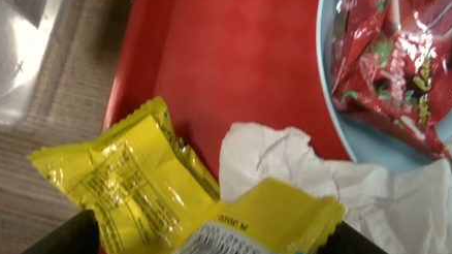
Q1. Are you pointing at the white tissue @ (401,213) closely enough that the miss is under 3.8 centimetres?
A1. no

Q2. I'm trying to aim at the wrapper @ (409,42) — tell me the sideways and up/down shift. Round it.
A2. right 9 centimetres / up 3 centimetres

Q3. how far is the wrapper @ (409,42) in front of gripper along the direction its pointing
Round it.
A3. 7 centimetres

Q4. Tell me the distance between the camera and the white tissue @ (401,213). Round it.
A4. 11 centimetres

